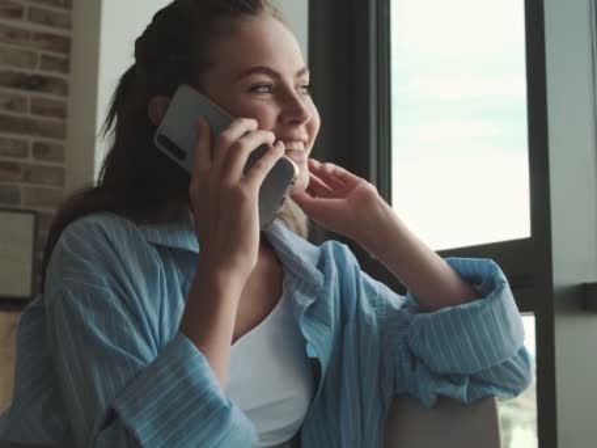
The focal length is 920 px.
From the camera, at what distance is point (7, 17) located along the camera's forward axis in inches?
124

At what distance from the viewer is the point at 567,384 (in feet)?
6.23

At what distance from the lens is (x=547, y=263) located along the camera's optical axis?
1.93 meters

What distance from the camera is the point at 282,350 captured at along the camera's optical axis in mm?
1345

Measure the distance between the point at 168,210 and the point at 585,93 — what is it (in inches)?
41.4

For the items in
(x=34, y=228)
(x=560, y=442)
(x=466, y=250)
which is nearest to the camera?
(x=560, y=442)

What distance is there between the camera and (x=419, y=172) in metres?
2.61

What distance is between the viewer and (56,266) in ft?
4.01

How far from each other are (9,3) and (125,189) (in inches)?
78.6

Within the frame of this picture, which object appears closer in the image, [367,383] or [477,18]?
[367,383]

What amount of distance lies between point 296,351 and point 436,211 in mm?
1242

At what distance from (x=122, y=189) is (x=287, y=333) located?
35cm

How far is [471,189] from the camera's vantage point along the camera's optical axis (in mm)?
2372

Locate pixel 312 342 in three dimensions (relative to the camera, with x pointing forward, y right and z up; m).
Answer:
(1.34, 0.02, -0.17)

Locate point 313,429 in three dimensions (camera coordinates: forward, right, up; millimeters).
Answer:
(1359, 22, -304)

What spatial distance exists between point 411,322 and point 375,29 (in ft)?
5.47

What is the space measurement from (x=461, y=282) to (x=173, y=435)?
0.53m

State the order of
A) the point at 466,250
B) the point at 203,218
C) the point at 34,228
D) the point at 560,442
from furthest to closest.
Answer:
the point at 34,228, the point at 466,250, the point at 560,442, the point at 203,218

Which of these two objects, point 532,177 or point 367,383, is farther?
point 532,177

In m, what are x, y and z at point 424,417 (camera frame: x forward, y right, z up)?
(1.26, 0.17, -0.27)

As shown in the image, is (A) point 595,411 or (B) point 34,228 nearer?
(A) point 595,411

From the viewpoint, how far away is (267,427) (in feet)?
4.26

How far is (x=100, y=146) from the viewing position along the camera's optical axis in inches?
115
